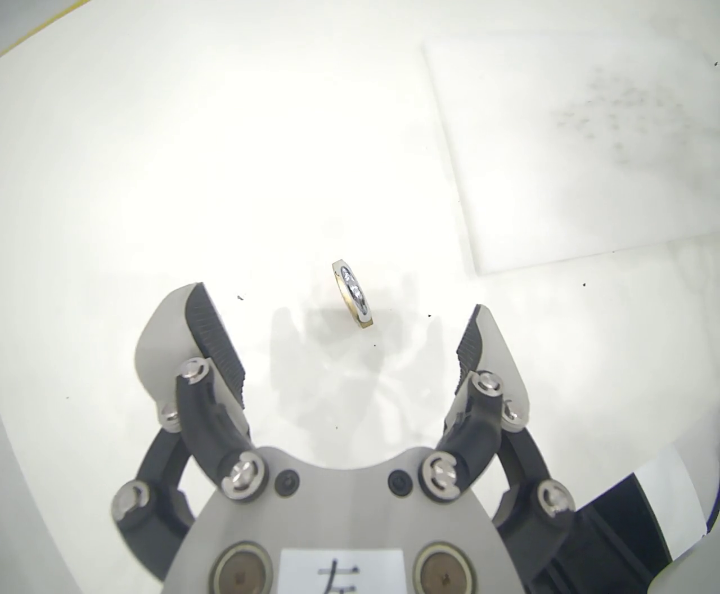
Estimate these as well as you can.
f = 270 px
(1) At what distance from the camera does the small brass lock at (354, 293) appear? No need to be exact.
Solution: 5 in.
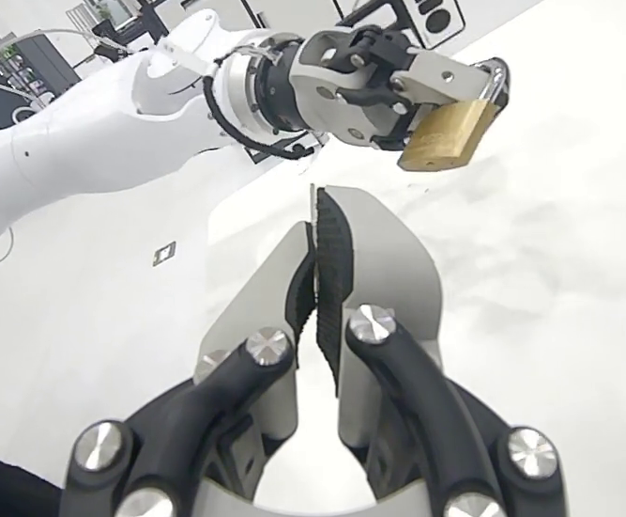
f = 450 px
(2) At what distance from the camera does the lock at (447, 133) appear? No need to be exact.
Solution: 8 in.
